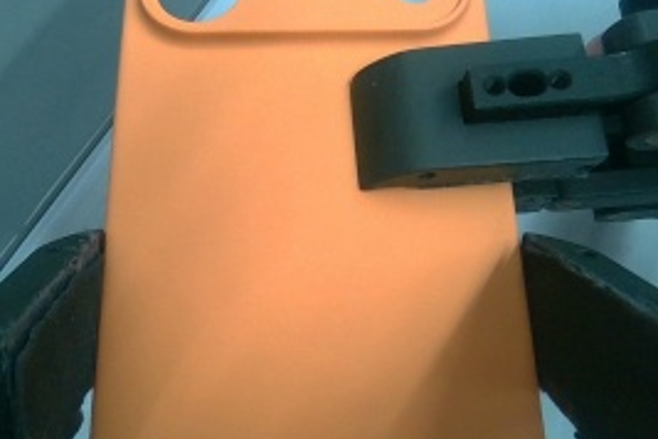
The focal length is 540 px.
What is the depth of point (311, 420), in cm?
8.1
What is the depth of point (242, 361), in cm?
8.3
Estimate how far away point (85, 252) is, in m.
0.082
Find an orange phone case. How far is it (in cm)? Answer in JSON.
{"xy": [319, 395], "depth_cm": 8.2}
